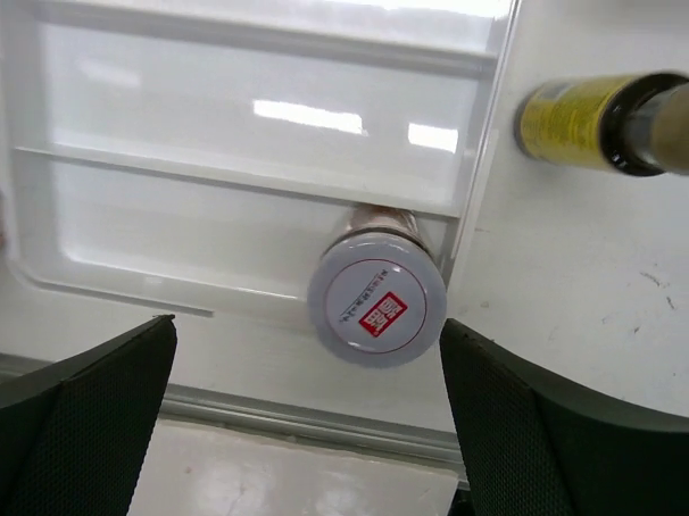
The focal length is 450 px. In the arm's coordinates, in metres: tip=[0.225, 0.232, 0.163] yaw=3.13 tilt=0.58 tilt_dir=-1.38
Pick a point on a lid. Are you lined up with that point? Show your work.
Lid: at (379, 297)
Where the gripper would land: (325, 284)
Error right in the picture: about 0.023 m
Error up in the picture: about -0.005 m
Picture right, in the arm's axes = (cos(yaw), sin(yaw)) = (cos(3.13), sin(3.13)) = (-1.000, 0.012)
Picture up, in the arm's axes = (-sin(yaw), cos(yaw)) = (-0.012, -1.000)
Move = error right * picture right + error up * picture up = 0.023 * (-1.000, 0.012) + (-0.005) * (-0.012, -1.000) = (-0.023, 0.005) m
New position = tip + move = (0.225, 0.232) + (-0.023, 0.005) = (0.202, 0.237) m
Length of the move = sqrt((-0.023)^2 + 0.005^2) = 0.024 m
Lined up (within 0.02 m)? 0.024 >= 0.02, so no
